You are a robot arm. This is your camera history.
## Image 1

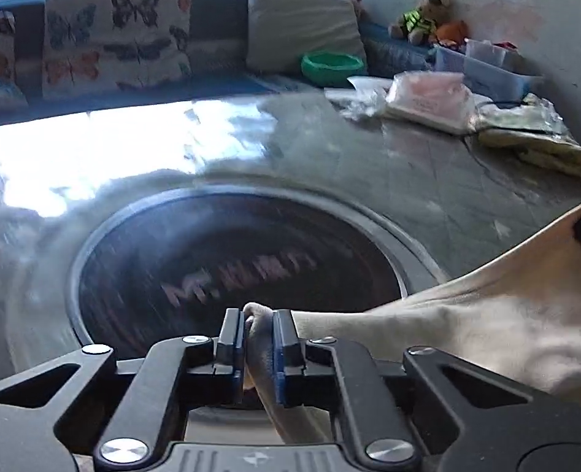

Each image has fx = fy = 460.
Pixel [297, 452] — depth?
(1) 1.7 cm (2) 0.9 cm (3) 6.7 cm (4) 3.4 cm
(3)
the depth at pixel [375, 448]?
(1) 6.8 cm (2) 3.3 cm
(1)
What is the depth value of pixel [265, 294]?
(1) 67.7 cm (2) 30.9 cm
(2)
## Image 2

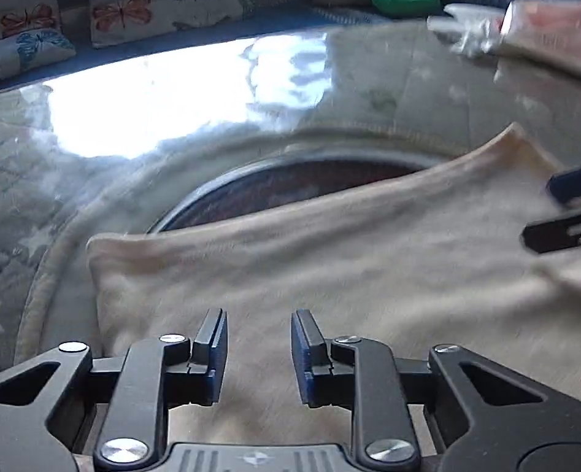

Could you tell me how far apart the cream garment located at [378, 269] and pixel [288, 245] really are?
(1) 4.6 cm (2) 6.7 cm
(1)
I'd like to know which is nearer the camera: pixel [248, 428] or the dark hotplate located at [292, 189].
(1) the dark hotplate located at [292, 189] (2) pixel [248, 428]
(2)
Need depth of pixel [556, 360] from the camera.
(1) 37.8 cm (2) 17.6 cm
(2)
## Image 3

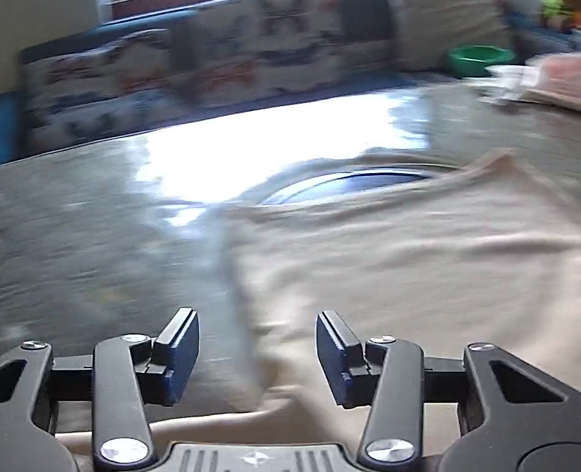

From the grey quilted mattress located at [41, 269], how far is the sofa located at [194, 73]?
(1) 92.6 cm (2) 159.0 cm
(2)
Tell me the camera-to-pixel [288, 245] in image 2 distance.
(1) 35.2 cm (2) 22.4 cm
(2)
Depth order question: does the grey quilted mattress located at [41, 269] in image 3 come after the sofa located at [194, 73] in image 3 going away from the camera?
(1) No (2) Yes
(1)
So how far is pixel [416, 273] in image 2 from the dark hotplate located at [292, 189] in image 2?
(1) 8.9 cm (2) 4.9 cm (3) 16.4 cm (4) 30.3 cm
(1)
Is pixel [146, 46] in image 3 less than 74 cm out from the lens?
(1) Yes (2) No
(2)
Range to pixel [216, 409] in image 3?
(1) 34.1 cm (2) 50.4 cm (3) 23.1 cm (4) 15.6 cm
(3)
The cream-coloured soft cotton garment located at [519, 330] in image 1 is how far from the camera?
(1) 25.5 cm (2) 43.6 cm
(1)
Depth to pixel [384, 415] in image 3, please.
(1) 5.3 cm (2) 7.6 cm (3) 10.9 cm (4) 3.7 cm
(2)
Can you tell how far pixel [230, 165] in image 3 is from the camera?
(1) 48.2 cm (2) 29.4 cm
(1)
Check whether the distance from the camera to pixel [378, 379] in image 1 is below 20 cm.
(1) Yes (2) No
(1)
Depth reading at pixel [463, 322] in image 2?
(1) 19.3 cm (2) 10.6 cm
(1)
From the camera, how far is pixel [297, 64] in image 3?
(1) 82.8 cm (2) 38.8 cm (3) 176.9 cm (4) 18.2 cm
(3)
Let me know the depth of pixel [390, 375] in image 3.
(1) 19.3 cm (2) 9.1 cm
(2)
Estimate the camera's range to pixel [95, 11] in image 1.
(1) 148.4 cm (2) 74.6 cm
(1)
